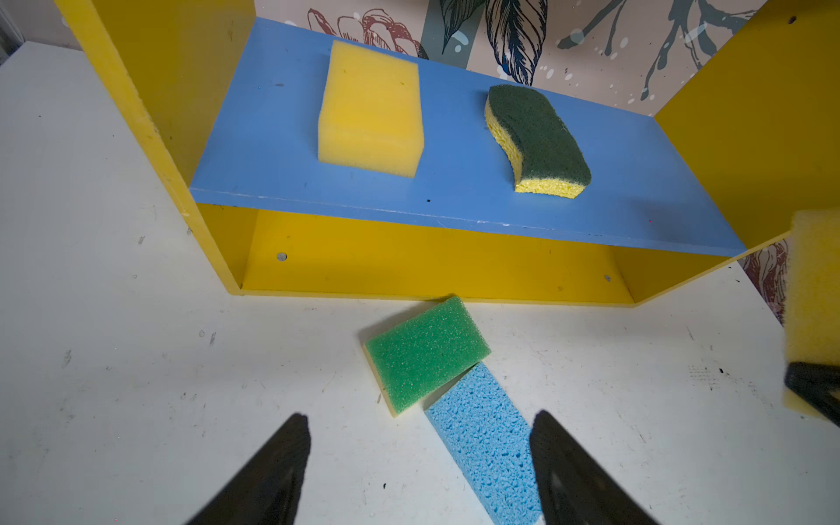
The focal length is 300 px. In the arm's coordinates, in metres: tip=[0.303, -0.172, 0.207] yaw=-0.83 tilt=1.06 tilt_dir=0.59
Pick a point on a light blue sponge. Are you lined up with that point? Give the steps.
Light blue sponge: pixel (486, 445)
Where the gripper would land if lowered vertically: (354, 449)
Error right in the image ≈ 0.117 m
Error up in the image ≈ 0.002 m
Image right, in the arm's axes = (cos(yaw), sin(yaw)) = (cos(-0.83), sin(-0.83)) = (0.675, -0.738)
Image up, in the arm's axes = (-sin(yaw), cos(yaw)) = (0.738, 0.675)
Move = error right × image right + error up × image up = 0.117 × (0.675, -0.738) + 0.002 × (0.738, 0.675) = (0.080, -0.085) m
Target = tip + move = (0.303, -0.172) + (0.080, -0.085) = (0.383, -0.257) m
Length of the move = √(0.080² + (-0.085)²) = 0.117 m
Lined up (within 0.02 m)? 0.117 ≥ 0.02, so no
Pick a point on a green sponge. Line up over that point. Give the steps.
Green sponge: pixel (428, 349)
Where the gripper would land if lowered vertically: (354, 449)
Error right in the image ≈ 0.061 m
Error up in the image ≈ 0.078 m
Image right, in the arm's axes = (cos(yaw), sin(yaw)) = (cos(-0.83), sin(-0.83)) = (0.675, -0.738)
Image up, in the arm's axes = (-sin(yaw), cos(yaw)) = (0.738, 0.675)
Move = error right × image right + error up × image up = 0.061 × (0.675, -0.738) + 0.078 × (0.738, 0.675) = (0.099, 0.008) m
Target = tip + move = (0.303, -0.172) + (0.099, 0.008) = (0.402, -0.164) m
Length of the move = √(0.099² + 0.008²) = 0.099 m
Lined up before the move (within 0.02 m)? 0.099 ≥ 0.02, so no
